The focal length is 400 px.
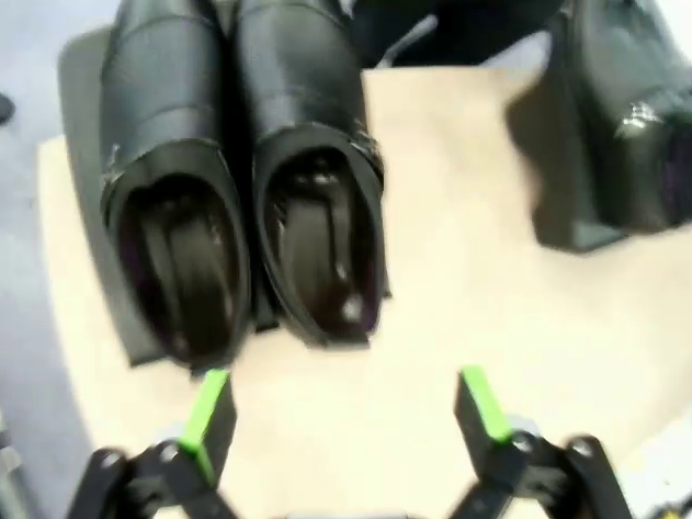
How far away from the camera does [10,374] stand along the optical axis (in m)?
0.971

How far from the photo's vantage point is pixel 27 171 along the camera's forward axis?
40.24 inches

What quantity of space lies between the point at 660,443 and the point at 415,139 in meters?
0.884

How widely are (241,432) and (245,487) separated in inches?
2.40

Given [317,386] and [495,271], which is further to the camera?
[495,271]

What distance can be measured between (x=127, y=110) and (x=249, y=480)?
33.5 cm

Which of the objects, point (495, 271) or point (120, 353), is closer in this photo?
point (120, 353)

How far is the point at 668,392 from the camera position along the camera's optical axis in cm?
48.0

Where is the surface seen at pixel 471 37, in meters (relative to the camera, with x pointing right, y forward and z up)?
(0.222, 0.610, 0.396)

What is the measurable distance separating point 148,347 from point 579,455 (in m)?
0.283

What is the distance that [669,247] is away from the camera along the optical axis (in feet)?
1.588

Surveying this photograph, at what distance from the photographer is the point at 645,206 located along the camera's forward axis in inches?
11.54

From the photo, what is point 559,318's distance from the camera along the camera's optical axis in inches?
16.69

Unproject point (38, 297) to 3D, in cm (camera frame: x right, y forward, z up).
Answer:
(-101.1, 102.9, -12.1)

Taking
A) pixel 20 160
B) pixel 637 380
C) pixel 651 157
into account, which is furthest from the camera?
pixel 20 160

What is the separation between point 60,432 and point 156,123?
1.383 metres

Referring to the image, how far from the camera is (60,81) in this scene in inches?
8.56

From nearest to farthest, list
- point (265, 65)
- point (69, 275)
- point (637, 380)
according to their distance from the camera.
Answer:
1. point (265, 65)
2. point (69, 275)
3. point (637, 380)

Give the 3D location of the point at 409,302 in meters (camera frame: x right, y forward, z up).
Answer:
(0.062, 0.383, -0.042)

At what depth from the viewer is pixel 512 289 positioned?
40.9cm

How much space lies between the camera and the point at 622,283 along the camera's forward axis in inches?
17.81

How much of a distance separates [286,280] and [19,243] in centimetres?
133.5

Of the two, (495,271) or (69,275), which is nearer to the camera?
(69,275)
